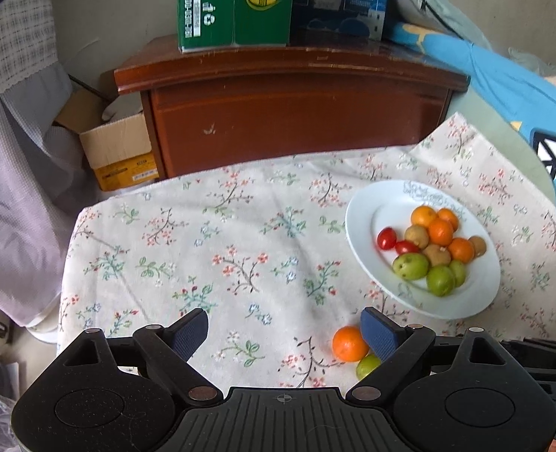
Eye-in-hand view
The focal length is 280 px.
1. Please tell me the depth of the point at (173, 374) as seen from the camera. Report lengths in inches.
I'd say 2.6 inches.
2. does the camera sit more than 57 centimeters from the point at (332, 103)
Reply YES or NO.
NO
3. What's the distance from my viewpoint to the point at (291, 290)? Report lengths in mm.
250 millimeters, roughly.
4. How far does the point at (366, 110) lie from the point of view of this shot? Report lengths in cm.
About 35.4 centimeters from the camera.
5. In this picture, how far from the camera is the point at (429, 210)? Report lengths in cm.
Estimated at 29.2 centimeters.
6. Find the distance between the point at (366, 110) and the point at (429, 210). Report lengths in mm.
approx 165 millimeters
